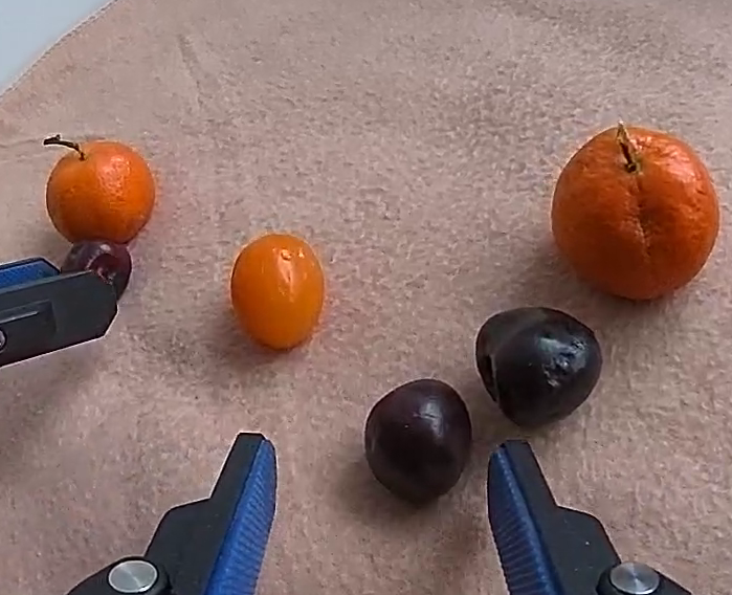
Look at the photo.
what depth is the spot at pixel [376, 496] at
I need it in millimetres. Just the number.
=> 137
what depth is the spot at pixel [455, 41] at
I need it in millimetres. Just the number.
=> 218
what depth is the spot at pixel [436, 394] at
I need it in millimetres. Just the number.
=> 130
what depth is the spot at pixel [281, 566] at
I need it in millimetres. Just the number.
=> 130
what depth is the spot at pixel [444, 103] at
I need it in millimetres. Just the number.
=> 203
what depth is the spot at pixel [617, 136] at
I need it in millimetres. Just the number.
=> 138
